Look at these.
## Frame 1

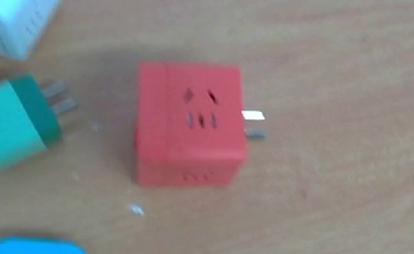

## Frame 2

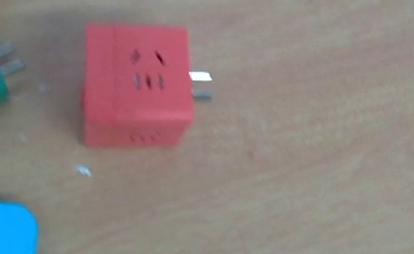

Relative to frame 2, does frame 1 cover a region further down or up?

Up.

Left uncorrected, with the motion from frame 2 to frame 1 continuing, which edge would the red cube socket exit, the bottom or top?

Bottom.

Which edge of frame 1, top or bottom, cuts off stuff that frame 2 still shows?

Bottom.

